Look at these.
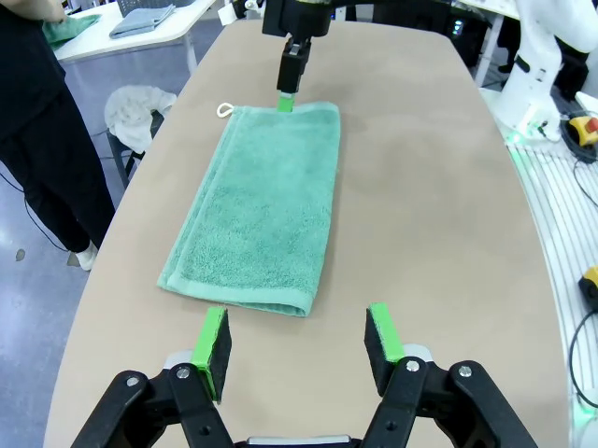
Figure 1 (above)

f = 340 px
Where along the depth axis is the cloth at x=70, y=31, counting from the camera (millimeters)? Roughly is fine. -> About 863 millimeters.
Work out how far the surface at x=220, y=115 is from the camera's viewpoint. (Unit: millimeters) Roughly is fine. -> About 540 millimeters.
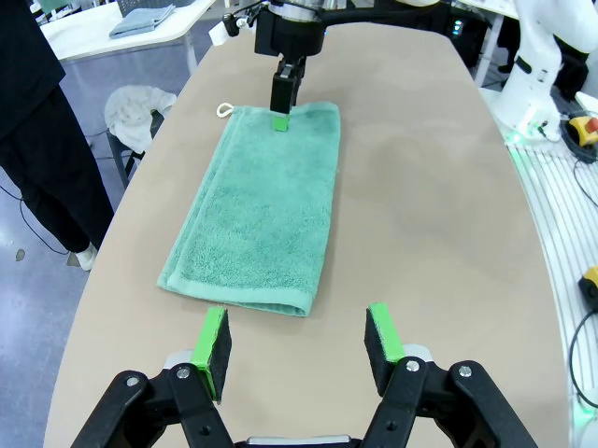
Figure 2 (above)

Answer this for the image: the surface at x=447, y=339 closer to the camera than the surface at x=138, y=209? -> Yes.
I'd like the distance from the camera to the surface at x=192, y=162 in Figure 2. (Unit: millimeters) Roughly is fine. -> About 476 millimeters.
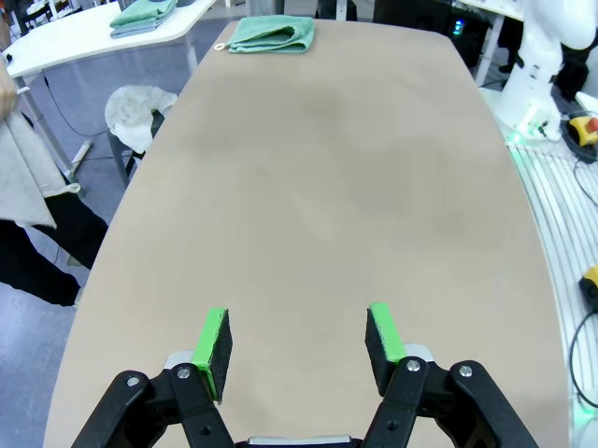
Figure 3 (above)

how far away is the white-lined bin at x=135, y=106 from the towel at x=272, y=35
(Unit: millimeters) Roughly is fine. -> About 842 millimeters.
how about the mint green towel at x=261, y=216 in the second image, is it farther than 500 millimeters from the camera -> No.
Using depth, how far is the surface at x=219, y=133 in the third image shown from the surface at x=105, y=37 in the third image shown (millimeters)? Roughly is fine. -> About 753 millimeters.
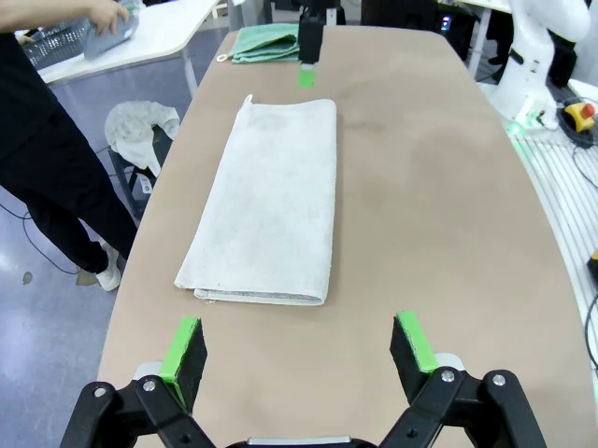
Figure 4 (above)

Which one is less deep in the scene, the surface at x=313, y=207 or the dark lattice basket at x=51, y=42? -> The surface at x=313, y=207.
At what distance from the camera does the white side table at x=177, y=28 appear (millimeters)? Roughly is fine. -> About 910 millimeters.
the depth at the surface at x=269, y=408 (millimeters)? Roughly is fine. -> About 302 millimeters.
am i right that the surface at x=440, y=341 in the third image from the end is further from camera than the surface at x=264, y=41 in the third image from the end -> No.
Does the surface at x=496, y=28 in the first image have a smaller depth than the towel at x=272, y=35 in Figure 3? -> No.
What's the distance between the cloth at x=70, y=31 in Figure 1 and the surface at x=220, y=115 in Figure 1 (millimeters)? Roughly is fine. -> About 917 millimeters.
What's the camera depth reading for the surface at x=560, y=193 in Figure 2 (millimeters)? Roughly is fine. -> About 625 millimeters.
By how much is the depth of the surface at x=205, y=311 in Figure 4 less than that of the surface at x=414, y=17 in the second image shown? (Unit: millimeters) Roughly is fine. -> 1147 millimeters.
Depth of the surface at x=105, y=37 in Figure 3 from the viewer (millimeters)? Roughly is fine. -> About 837 millimeters.
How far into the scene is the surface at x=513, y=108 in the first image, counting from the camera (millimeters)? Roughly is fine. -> About 696 millimeters.
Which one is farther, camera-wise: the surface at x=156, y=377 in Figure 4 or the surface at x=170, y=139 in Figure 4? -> The surface at x=170, y=139 in Figure 4.
